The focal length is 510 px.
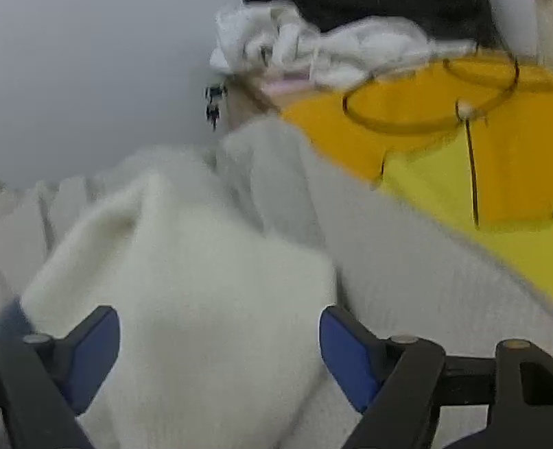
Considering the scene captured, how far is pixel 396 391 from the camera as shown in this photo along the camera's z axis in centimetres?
7.9

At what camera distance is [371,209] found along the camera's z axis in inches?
12.57

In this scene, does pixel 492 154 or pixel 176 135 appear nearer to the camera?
pixel 492 154

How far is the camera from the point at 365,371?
0.107m

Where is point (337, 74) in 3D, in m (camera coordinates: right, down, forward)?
(0.084, -0.199, 0.667)

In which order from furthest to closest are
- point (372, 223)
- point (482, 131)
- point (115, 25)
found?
1. point (115, 25)
2. point (482, 131)
3. point (372, 223)

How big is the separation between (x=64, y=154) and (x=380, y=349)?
33.36 inches

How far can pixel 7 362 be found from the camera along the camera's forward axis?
80 millimetres

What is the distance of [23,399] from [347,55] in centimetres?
67.6

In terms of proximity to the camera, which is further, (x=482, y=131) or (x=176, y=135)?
(x=176, y=135)

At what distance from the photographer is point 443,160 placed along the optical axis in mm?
368

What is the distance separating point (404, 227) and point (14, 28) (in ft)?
2.367

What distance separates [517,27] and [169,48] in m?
0.622

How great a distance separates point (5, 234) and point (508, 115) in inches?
18.26

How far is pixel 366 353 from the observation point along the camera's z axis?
10.7cm

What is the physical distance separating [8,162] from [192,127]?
337 mm

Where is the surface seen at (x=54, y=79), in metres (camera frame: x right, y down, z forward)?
(-0.366, -0.242, 0.776)

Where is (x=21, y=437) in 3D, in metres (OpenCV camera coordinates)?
(-0.034, 0.030, 0.061)

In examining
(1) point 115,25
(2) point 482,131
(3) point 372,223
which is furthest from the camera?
(1) point 115,25

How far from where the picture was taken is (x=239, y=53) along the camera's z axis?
739mm

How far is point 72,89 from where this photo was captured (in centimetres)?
79.3

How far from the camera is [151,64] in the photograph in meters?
0.817
